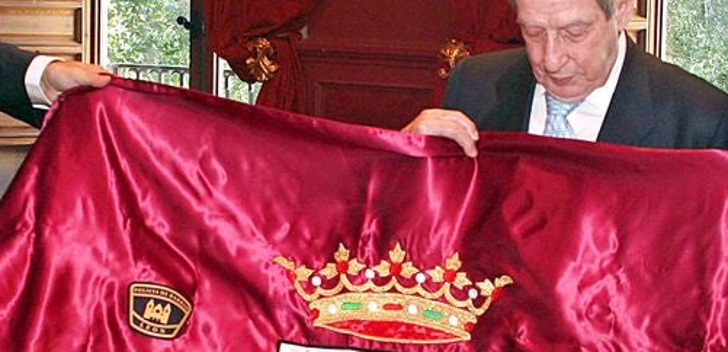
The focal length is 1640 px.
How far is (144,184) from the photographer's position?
2.68 metres

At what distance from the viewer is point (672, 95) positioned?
2908mm

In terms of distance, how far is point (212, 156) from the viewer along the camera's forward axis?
269 centimetres

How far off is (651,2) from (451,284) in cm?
551

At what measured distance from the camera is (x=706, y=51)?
8170 millimetres

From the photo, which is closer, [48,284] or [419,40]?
[48,284]

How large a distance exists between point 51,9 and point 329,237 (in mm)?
6272

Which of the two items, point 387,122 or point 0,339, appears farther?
point 387,122

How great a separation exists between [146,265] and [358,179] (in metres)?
0.36

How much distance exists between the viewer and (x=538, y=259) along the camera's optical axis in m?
2.60

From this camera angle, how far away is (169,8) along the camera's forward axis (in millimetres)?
9226

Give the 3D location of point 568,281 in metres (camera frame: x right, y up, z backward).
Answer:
(0.32, -0.17, -2.58)

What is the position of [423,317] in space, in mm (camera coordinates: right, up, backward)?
(93, -220, -2551)

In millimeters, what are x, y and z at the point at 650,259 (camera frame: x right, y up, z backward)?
(454, -133, -2581)

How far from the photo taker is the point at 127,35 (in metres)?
9.25

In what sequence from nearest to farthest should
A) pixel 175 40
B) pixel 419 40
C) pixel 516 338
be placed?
pixel 516 338 → pixel 419 40 → pixel 175 40

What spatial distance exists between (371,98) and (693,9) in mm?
1889

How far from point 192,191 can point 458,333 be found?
495 mm

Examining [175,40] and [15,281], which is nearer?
[15,281]

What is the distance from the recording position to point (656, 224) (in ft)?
8.53

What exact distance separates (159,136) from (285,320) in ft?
1.25

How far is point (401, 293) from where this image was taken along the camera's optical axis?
2.57 metres

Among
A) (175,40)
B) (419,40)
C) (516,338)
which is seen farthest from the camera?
(175,40)
